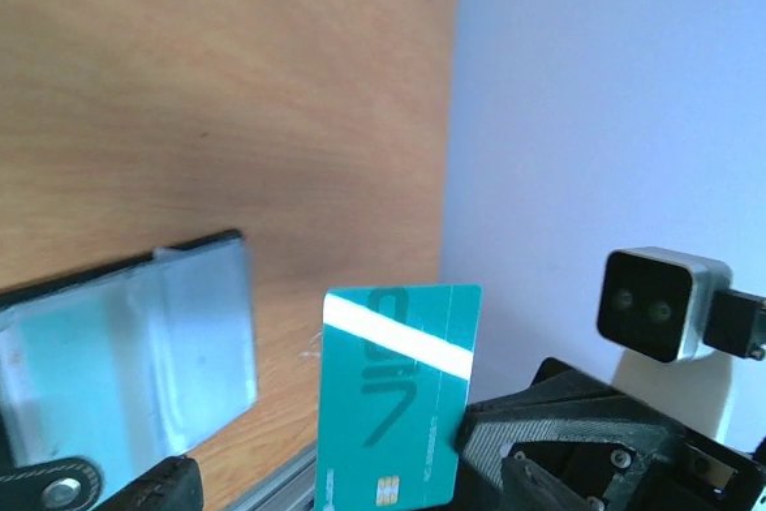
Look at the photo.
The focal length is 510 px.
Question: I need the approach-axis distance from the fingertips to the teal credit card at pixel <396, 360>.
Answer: 7 centimetres

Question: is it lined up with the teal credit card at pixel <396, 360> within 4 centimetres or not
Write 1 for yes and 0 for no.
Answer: 1

